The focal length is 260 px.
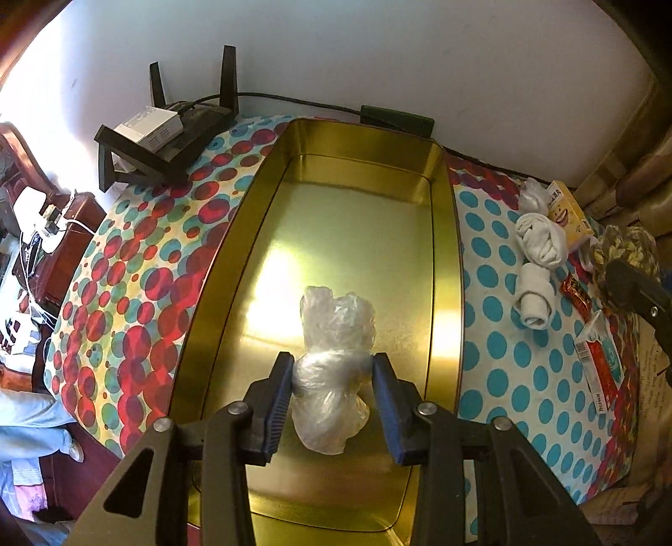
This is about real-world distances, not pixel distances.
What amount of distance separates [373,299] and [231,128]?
0.297 m

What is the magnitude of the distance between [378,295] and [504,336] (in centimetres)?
12.3

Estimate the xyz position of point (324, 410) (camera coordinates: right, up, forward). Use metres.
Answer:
(-0.003, -0.050, 0.100)

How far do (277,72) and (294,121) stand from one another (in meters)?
0.139

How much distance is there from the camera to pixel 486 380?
0.174 metres

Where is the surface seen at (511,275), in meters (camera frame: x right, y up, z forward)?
(0.181, 0.015, 0.213)

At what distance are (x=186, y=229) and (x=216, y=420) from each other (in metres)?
0.212

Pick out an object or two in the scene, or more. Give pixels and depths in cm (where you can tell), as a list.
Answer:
- black router [199,130]: 24.6 cm
- yellow box [567,214]
- yarn ball [626,248]
- long gold tin [445,252]: 18.2 cm
- crumpled clear plastic bag [332,370]

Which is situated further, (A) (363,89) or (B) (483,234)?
(A) (363,89)

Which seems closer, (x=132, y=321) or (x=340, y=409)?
(x=340, y=409)

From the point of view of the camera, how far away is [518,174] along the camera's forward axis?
27.5 centimetres

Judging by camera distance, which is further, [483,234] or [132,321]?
[483,234]

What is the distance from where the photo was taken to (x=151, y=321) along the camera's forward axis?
0.598 ft

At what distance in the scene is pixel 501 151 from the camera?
0.273m

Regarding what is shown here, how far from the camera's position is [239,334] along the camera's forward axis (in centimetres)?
17.9

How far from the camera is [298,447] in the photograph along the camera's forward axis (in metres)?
0.150

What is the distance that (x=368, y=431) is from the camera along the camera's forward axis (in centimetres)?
15.6

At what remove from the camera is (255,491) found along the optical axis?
0.134m
